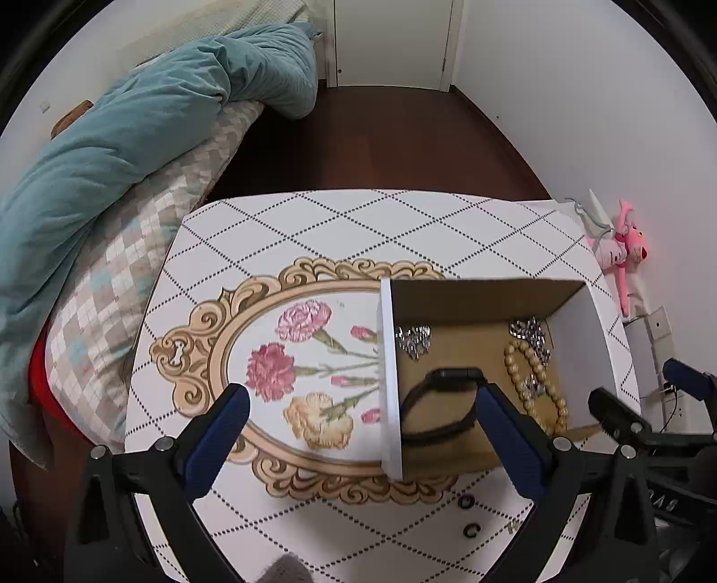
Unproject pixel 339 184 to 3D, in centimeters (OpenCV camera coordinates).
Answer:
(-8.4, -46.5, 98.8)

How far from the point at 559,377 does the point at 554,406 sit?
2.8 centimetres

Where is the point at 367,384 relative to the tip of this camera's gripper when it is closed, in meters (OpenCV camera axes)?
(0.005, 0.027, 0.079)

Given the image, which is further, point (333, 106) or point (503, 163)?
point (333, 106)

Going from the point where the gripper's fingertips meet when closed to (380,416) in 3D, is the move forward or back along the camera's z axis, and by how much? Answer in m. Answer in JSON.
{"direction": "forward", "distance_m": 0.061}

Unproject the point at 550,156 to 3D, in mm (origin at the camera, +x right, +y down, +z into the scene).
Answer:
(784, -614, 813)

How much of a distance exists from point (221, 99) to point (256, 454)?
0.575 m

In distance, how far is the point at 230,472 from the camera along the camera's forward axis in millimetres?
171

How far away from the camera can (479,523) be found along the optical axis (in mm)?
152

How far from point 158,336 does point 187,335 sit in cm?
3.8

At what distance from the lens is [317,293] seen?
246mm

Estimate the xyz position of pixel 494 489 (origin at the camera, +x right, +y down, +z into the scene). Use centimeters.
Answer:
(10.8, 14.9, 16.6)

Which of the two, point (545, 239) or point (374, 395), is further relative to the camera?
point (545, 239)

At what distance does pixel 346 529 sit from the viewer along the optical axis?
15.5 centimetres

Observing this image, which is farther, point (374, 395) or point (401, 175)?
point (401, 175)

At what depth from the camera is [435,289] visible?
0.181 meters

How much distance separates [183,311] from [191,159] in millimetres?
302

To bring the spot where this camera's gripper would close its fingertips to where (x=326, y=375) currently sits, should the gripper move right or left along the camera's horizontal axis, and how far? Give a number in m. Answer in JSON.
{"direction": "left", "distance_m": 0.028}

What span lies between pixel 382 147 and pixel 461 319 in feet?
3.827

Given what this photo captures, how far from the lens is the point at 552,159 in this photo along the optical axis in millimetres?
810

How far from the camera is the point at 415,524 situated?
0.156 metres

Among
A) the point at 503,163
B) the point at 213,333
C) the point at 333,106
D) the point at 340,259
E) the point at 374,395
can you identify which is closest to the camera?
the point at 374,395

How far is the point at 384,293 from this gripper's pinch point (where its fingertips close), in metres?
0.056

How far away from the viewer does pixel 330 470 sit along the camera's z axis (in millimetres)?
177

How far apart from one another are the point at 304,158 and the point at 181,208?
2.967 feet

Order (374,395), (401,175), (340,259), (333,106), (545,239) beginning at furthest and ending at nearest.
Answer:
(333,106) → (401,175) → (545,239) → (340,259) → (374,395)

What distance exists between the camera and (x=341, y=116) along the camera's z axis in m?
1.288
